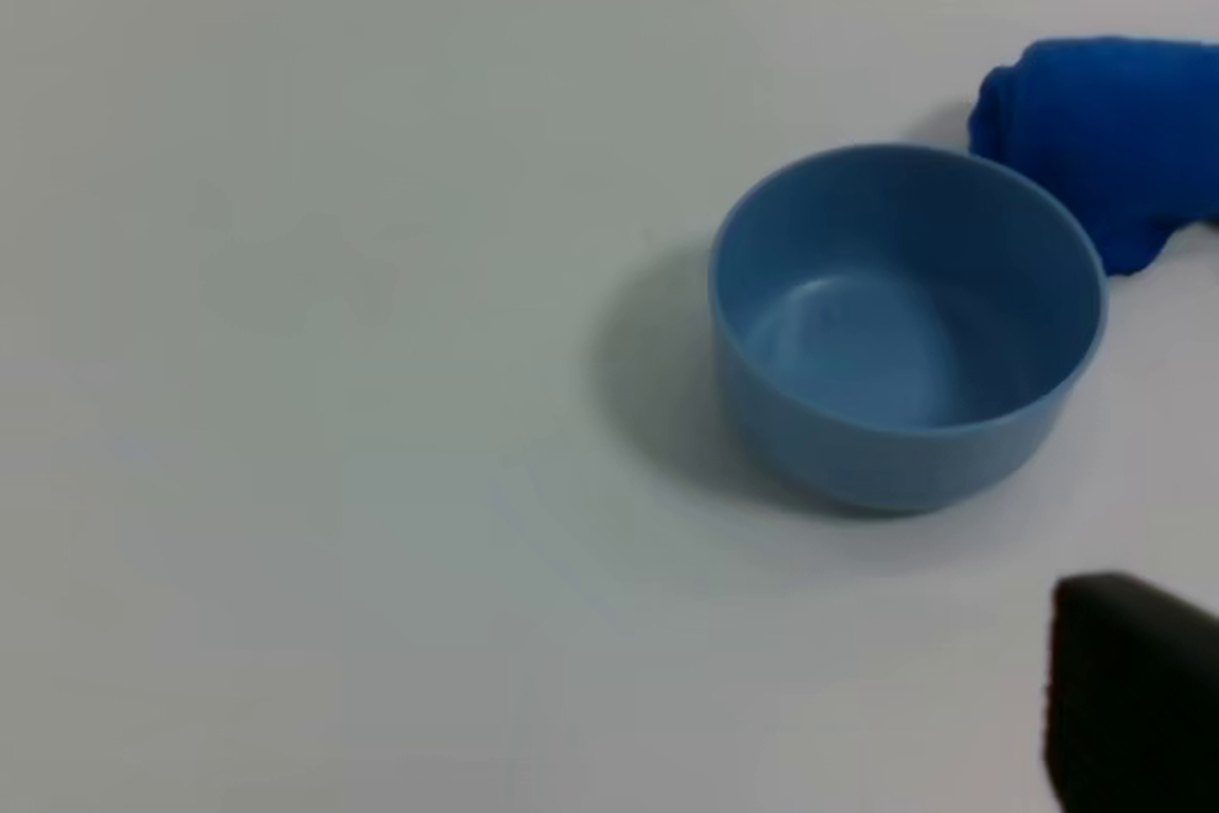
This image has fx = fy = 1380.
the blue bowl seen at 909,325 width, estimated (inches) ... 4.2
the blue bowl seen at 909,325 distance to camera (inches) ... 18.1
